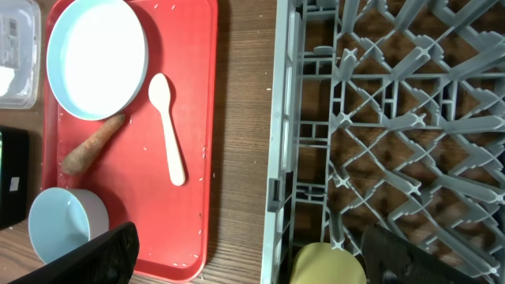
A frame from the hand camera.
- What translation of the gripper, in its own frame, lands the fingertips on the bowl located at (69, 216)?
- 0.297 meters left / 0.212 meters down / 0.251 meters forward
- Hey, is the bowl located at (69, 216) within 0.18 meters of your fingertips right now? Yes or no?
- No
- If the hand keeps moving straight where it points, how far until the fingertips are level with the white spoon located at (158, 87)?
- 0.284 meters
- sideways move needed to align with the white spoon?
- 0.129 meters left
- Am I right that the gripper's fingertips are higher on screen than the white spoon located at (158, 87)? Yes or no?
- No
